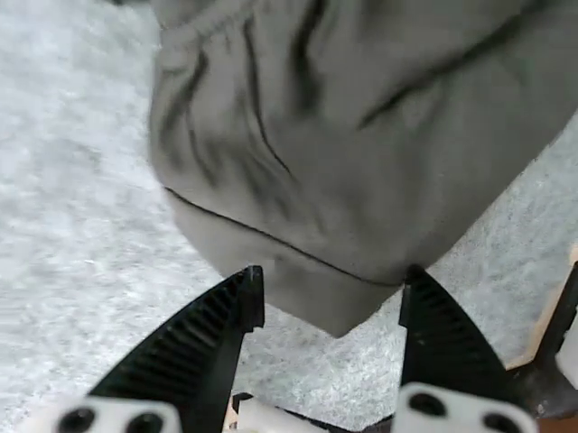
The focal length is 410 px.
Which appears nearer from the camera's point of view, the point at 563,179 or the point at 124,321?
the point at 563,179

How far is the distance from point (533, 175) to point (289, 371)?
139 millimetres

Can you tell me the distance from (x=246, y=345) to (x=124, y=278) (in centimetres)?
6.5

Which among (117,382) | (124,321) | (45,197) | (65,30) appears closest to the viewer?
(117,382)

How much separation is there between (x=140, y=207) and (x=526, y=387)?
20.5cm

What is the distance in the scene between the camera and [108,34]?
0.145 m

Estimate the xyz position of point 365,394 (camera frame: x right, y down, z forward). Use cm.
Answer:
(4.4, 9.3, 20.9)

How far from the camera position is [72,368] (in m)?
0.205

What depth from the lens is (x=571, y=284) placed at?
0.180 m

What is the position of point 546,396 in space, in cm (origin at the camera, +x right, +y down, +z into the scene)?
(13.6, 9.4, 20.7)

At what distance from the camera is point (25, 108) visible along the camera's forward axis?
0.155 meters

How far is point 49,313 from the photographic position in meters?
0.192

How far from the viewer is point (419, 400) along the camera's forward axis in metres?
0.075

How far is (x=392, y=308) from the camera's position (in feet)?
0.613

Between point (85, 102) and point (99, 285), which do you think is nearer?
point (85, 102)

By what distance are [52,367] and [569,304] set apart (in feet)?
0.809

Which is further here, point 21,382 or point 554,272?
point 21,382

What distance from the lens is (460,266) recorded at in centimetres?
17.8

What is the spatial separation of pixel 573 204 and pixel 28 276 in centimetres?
23.4

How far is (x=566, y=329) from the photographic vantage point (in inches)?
7.44

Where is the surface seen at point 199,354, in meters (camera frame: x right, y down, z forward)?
(-0.018, 0.032, 0.092)

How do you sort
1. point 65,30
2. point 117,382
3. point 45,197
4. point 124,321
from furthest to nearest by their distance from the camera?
point 124,321 → point 45,197 → point 65,30 → point 117,382
